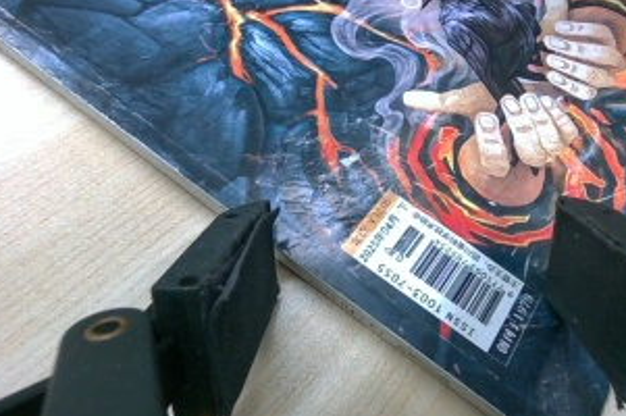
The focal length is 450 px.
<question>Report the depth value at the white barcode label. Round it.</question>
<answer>That's 4 in.</answer>
